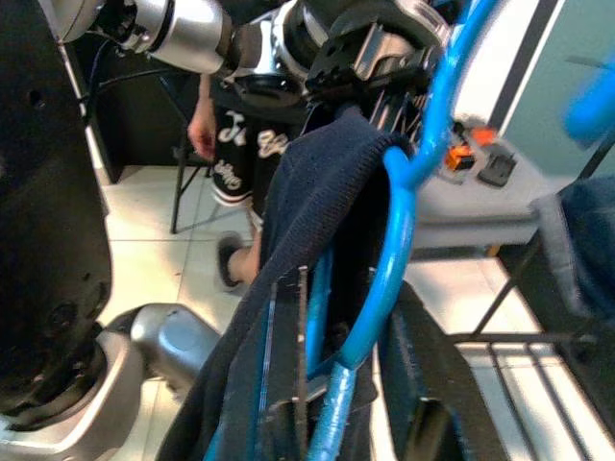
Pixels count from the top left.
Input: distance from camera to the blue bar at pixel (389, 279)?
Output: 8.1 cm
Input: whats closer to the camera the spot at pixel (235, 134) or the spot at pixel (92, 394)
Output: the spot at pixel (92, 394)
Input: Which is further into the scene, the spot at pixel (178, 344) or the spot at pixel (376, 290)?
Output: the spot at pixel (178, 344)
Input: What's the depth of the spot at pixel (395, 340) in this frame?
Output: 7.7 cm
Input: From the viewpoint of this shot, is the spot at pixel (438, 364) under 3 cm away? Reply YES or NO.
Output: NO
